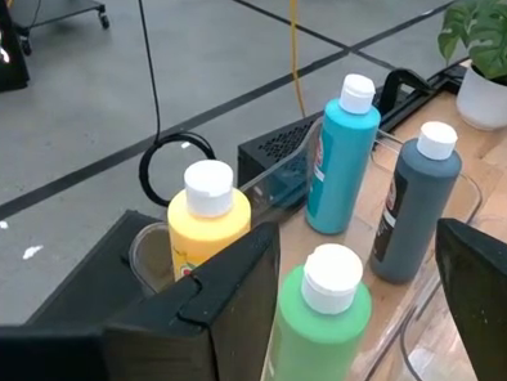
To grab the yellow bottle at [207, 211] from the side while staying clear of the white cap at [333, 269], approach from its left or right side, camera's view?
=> left
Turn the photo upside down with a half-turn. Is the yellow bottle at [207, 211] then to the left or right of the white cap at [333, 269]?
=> right
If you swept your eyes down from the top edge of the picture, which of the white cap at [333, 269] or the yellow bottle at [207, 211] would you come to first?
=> the yellow bottle
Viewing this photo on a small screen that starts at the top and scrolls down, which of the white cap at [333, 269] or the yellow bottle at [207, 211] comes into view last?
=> the white cap
